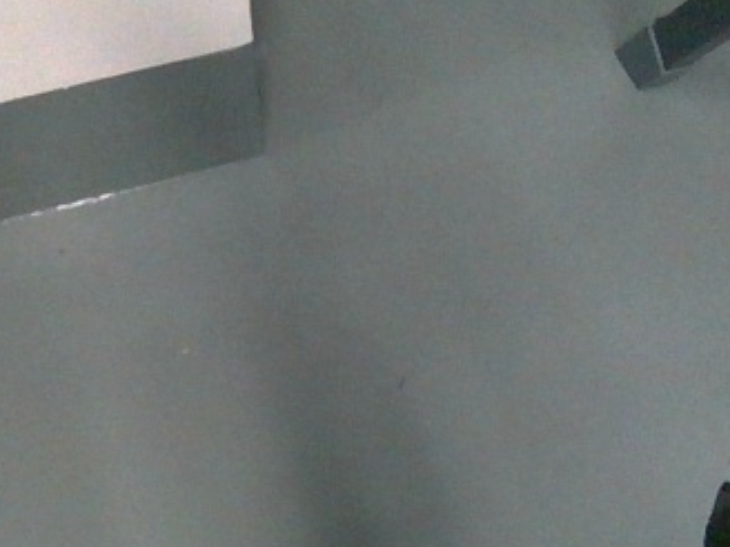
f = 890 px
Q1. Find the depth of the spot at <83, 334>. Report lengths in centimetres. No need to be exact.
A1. 63

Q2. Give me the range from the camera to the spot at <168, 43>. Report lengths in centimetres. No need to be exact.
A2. 55

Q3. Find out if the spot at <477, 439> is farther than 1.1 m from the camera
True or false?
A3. False.

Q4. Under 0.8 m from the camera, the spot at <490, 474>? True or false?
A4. True.

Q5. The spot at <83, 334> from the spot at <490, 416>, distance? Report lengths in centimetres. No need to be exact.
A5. 30

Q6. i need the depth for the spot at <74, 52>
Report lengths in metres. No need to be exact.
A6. 0.53

